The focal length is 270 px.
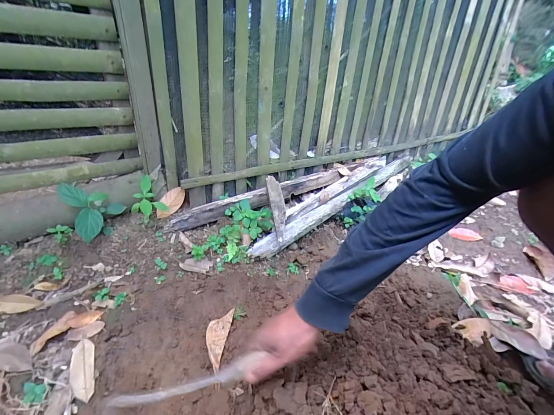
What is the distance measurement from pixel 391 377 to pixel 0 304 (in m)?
0.73

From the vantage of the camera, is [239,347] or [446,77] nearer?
[239,347]

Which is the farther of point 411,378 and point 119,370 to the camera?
point 119,370

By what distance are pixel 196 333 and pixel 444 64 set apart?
4.513ft

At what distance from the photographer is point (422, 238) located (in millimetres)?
355

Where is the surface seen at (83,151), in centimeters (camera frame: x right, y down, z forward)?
(-49.2, -14.3, 69.4)

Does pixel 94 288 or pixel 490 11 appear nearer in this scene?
pixel 94 288

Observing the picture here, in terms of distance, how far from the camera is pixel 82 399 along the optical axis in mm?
414

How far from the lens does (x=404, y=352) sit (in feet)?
1.65

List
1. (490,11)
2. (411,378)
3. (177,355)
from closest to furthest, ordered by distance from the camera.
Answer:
1. (411,378)
2. (177,355)
3. (490,11)

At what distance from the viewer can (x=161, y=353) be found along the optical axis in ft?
1.73

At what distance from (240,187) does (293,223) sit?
0.761 feet

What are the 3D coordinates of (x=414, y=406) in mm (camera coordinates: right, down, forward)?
(195, 282, 387)

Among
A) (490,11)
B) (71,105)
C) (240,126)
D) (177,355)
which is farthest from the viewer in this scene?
(490,11)

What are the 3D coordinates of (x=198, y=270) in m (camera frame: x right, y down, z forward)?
(-0.187, 0.150, 0.653)

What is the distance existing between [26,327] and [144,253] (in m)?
0.24

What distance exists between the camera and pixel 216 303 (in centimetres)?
61.3

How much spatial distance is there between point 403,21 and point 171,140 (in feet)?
2.97

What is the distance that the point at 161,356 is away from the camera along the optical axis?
1.719 ft

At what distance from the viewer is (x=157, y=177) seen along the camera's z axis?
30.54 inches

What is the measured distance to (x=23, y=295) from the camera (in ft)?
1.82

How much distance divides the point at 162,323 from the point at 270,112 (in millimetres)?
640

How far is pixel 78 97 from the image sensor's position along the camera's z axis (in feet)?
2.12
